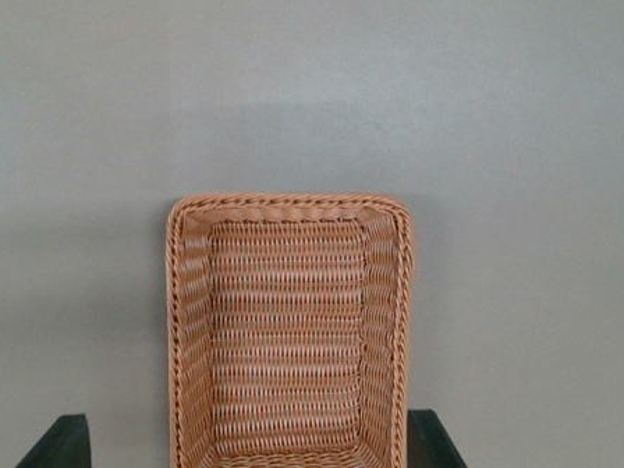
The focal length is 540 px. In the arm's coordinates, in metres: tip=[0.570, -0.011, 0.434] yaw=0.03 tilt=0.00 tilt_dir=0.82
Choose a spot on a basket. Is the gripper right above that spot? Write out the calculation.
Basket: at (289, 286)
Going straight down, the gripper lands at: (270, 235)
Offset right in the picture ≈ 0.018 m
Offset up in the picture ≈ -0.057 m
Picture right, in the arm's axes = (cos(yaw), sin(yaw)) = (cos(0.03), sin(0.03)) = (1.000, 0.030)
Picture up, in the arm's axes = (-sin(yaw), cos(yaw)) = (-0.030, 1.000)
Move = offset right × picture right + offset up × picture up = 0.018 × (1.000, 0.030) + (-0.057) × (-0.030, 1.000) = (0.020, -0.056) m
New position = tip + move = (0.570, -0.011) + (0.020, -0.056) = (0.590, -0.067) m
Distance to move = √(0.020² + (-0.056)²) = 0.059 m
Lined up (within 0.02 m)? 0.059 ≥ 0.02, so no
